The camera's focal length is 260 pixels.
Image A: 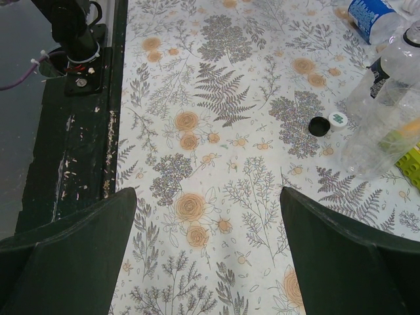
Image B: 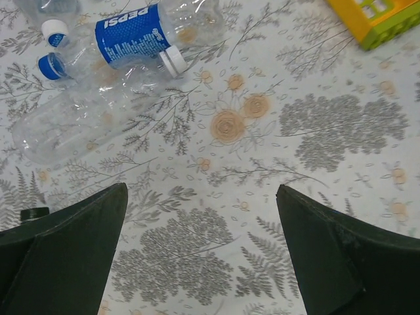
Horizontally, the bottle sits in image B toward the left.
